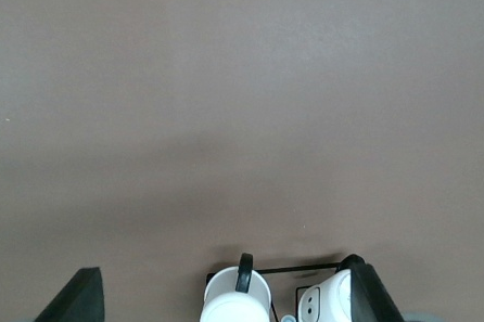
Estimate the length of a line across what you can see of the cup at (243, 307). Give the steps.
Physical span ≈ 8.1 cm
Opposite edges: (204, 306), (268, 309)
Span in pixels = √((268 - 204)² + (309 - 306)²) = 64 px
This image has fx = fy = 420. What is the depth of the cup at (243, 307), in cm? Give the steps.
Distance from the camera = focal length × physical span / span in pixels = 420 × 8.1 / 64 = 53.2 cm
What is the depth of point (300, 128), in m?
0.641
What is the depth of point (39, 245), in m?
0.654
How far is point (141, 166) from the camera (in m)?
0.643
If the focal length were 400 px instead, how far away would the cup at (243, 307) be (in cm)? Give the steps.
Distance from the camera = focal length × physical span / span in pixels = 400 × 8.1 / 64 = 50.6 cm
